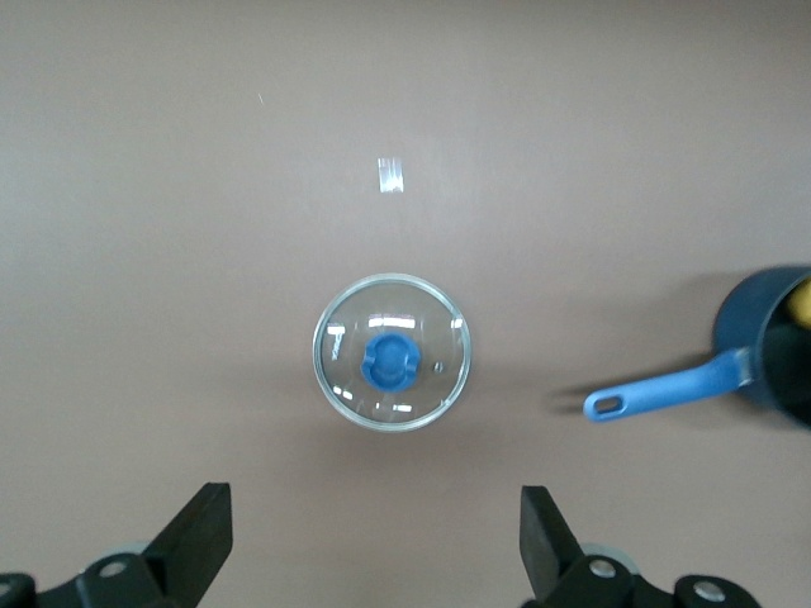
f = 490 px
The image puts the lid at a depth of 0.52 m.
